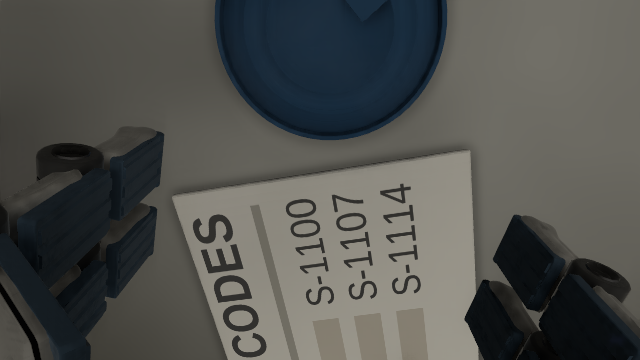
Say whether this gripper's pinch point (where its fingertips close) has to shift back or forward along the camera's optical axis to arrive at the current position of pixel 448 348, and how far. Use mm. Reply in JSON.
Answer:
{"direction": "forward", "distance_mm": 144}

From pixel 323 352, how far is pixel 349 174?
139 millimetres

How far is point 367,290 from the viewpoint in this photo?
275 mm

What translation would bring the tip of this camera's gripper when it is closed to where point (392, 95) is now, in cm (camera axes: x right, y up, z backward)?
(3.0, 5.7, -4.0)

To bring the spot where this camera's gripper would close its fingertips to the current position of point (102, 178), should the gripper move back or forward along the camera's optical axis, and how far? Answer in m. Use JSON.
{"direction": "back", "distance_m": 0.048}

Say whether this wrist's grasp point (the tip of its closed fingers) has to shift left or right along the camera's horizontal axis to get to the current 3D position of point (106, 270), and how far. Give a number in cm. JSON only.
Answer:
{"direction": "left", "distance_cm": 6.2}

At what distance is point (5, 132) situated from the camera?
243 millimetres

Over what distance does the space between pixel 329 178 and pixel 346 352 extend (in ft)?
0.445

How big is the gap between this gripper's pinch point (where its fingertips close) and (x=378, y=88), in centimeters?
7.5

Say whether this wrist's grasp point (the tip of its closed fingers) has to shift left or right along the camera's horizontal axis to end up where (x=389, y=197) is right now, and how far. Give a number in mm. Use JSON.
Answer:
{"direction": "right", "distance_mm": 39}

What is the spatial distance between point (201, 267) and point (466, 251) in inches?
6.73

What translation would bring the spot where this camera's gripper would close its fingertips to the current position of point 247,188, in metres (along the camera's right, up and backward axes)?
(-0.046, 0.014, -0.100)

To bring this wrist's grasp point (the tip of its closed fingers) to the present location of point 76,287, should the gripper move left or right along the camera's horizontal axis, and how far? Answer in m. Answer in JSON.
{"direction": "left", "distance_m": 0.063}

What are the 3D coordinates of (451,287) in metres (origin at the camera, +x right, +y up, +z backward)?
(0.086, -0.071, -0.273)

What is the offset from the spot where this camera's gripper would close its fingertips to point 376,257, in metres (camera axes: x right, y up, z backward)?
(0.033, -0.031, -0.117)

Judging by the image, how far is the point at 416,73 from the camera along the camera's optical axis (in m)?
0.184

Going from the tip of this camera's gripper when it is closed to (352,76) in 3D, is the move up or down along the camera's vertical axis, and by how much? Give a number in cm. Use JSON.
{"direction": "up", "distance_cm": 6.5}

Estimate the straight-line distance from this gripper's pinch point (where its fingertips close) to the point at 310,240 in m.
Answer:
0.115

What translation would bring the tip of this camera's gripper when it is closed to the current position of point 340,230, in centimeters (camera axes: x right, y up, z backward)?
(1.0, -1.3, -11.0)

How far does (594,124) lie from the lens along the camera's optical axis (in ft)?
0.762
